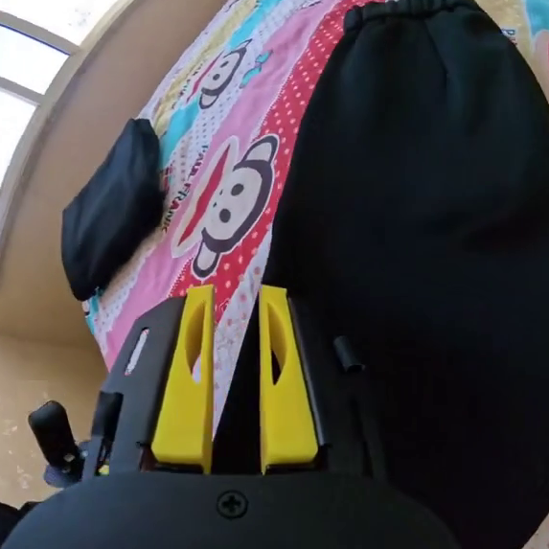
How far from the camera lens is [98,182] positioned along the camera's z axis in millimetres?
552

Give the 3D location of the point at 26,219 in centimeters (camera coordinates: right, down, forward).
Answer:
(-113.6, -28.8, 89.3)

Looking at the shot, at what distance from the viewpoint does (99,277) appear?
1.542ft

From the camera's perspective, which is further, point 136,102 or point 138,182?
point 136,102

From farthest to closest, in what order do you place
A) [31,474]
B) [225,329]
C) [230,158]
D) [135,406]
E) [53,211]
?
[53,211]
[31,474]
[230,158]
[225,329]
[135,406]

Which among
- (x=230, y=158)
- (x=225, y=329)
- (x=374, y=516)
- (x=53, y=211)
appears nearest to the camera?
(x=374, y=516)

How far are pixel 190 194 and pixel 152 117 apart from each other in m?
0.42

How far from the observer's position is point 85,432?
0.89 meters

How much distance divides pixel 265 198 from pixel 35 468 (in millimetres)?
1222

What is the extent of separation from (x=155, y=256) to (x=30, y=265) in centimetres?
114.1

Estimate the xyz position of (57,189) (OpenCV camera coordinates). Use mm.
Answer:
(-983, -424, 946)

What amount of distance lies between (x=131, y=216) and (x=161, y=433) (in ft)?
1.52

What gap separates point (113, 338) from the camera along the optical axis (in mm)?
411

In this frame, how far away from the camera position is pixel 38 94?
0.79 m

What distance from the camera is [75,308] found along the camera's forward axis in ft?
4.01

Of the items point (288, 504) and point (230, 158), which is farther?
point (230, 158)

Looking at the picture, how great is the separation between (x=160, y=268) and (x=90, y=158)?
1036 millimetres

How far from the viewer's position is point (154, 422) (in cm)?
5.9

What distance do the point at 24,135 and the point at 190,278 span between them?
1.33 meters

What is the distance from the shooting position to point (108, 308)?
0.46 meters

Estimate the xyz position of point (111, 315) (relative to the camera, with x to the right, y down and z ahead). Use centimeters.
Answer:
(-30.5, 7.5, 43.9)

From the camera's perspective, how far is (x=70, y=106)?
83.7cm

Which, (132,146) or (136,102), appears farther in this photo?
(136,102)
